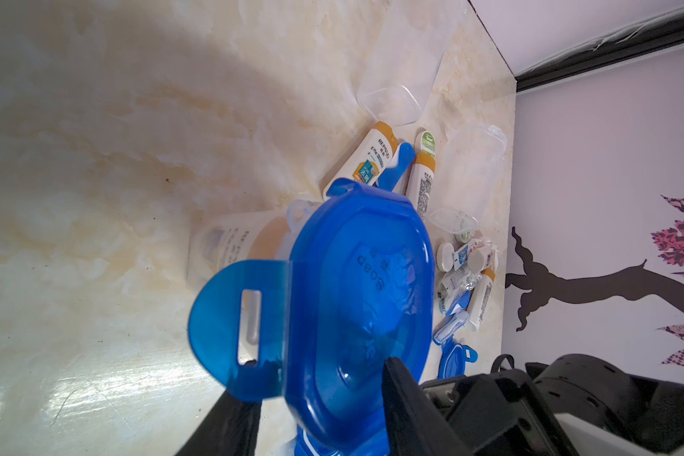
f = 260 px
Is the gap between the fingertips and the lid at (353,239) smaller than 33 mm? nope
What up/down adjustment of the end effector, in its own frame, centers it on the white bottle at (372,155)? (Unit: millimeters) 23 up
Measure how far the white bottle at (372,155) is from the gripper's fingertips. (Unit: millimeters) 230
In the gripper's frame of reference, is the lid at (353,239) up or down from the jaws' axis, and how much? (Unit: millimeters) 41 up
